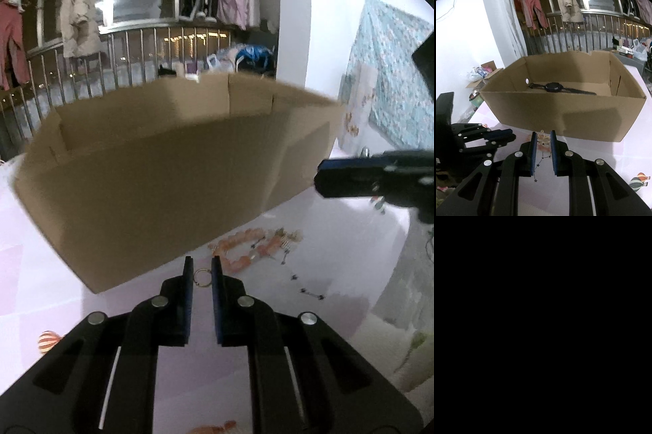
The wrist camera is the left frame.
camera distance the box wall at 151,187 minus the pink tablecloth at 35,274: -35 mm.
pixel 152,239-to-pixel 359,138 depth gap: 1073 mm.
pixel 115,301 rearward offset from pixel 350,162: 34 mm.
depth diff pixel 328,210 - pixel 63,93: -1147 mm.
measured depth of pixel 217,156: 117 mm.
